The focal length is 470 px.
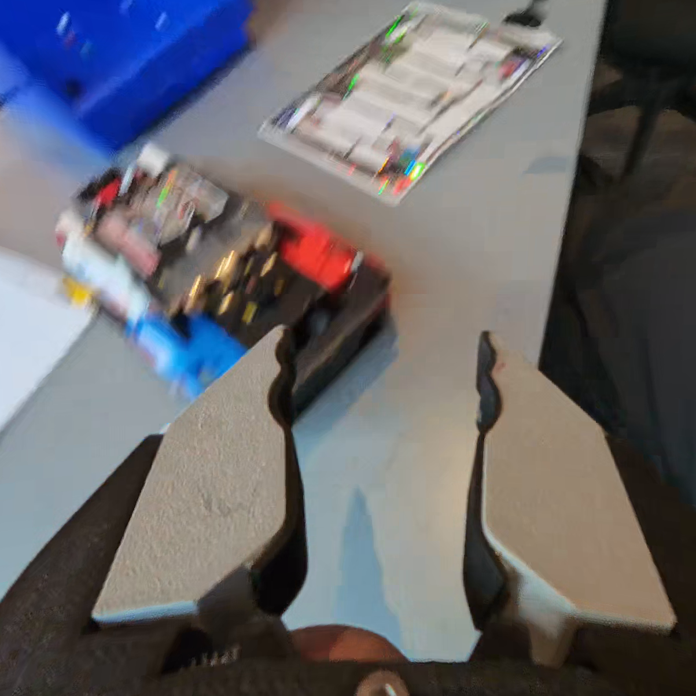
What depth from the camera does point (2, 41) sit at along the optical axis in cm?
57.2

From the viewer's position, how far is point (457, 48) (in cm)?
40.6

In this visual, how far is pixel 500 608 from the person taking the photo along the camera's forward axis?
0.067 metres

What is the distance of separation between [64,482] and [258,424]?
0.251 meters

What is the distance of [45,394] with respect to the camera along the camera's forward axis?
32.5 centimetres

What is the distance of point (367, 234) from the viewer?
328 millimetres

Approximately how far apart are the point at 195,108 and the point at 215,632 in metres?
0.482

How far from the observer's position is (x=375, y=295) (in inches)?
9.60

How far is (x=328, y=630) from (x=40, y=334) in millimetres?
288

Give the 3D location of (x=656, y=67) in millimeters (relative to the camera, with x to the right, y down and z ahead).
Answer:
(510, -454, 748)

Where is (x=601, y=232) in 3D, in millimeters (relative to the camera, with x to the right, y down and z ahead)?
(229, -101, 403)

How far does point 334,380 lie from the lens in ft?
0.904

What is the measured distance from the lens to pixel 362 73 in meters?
0.420

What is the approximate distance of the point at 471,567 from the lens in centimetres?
7.2

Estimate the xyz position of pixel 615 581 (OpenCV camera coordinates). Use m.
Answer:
(0.038, 0.033, 0.060)
